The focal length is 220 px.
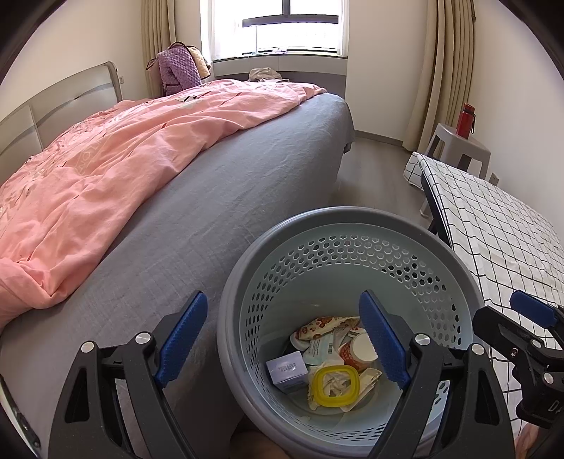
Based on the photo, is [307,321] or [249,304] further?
[307,321]

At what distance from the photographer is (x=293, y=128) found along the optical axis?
432 mm

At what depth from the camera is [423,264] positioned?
0.766 ft

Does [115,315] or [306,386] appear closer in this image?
[115,315]

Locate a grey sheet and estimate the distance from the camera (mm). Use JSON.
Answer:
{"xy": [247, 184], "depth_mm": 275}

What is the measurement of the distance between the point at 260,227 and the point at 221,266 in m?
0.072

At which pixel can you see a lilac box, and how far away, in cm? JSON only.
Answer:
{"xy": [286, 369], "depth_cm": 22.3}

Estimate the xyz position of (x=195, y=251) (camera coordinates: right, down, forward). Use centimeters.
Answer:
(-8.4, 1.1, 19.7)

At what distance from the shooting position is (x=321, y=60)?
148.4 cm

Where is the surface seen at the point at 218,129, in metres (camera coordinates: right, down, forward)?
(-0.113, -0.193, 0.330)

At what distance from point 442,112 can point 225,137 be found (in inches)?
69.02

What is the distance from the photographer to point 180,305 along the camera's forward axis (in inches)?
6.37

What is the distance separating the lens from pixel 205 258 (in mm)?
197

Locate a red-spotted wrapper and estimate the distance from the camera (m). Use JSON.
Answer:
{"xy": [319, 327], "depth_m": 0.362}

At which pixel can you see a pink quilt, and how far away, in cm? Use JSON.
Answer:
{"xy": [123, 170], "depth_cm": 21.6}

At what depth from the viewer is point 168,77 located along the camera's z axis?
1.115 meters

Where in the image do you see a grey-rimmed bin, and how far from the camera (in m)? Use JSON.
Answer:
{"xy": [226, 318], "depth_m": 0.156}

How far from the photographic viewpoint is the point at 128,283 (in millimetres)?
158

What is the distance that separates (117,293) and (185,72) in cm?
173.9

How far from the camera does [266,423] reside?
10.0cm

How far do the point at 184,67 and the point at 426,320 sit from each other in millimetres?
1894

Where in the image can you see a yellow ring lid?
(334, 386)

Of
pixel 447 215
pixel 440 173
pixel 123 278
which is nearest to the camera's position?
pixel 123 278
